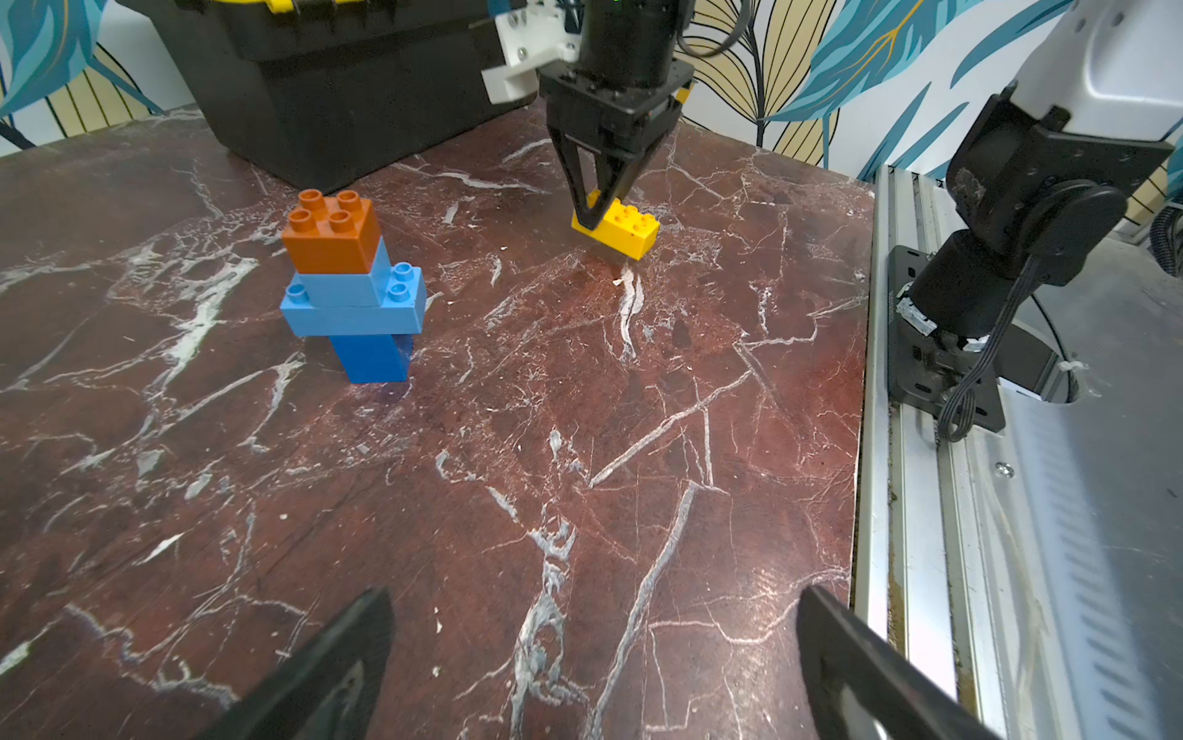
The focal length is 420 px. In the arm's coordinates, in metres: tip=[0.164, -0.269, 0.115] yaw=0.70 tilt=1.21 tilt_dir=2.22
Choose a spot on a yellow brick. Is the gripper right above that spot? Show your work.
Yellow brick: at (626, 229)
Going straight down, the gripper lands at: (560, 677)
Error right in the picture ≈ 0.037 m
Error up in the picture ≈ 0.266 m
Picture right, in the arm's axes = (cos(yaw), sin(yaw)) = (cos(0.70), sin(0.70)) = (0.765, 0.644)
Picture up, in the arm's axes = (-sin(yaw), cos(yaw)) = (-0.644, 0.765)
Move = error right × picture right + error up × picture up = 0.037 × (0.765, 0.644) + 0.266 × (-0.644, 0.765) = (-0.143, 0.227) m
New position = tip + move = (0.164, -0.269) + (-0.143, 0.227) = (0.021, -0.042) m
Distance to move = √((-0.143)² + 0.227²) = 0.268 m
Lined up (within 0.02 m)? 0.268 ≥ 0.02, so no
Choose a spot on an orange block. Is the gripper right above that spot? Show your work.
Orange block: at (330, 235)
Going straight down, the gripper lands at: (560, 677)
Error right in the picture ≈ -0.116 m
Error up in the picture ≈ 0.140 m
Picture right, in the arm's axes = (cos(yaw), sin(yaw)) = (cos(0.70), sin(0.70)) = (0.765, 0.644)
Picture up, in the arm's axes = (-sin(yaw), cos(yaw)) = (-0.644, 0.765)
Move = error right × picture right + error up × picture up = -0.116 × (0.765, 0.644) + 0.140 × (-0.644, 0.765) = (-0.179, 0.032) m
New position = tip + move = (0.164, -0.269) + (-0.179, 0.032) = (-0.015, -0.237) m
Distance to move = √((-0.179)² + 0.032²) = 0.182 m
Lined up (within 0.02 m)? 0.182 ≥ 0.02, so no
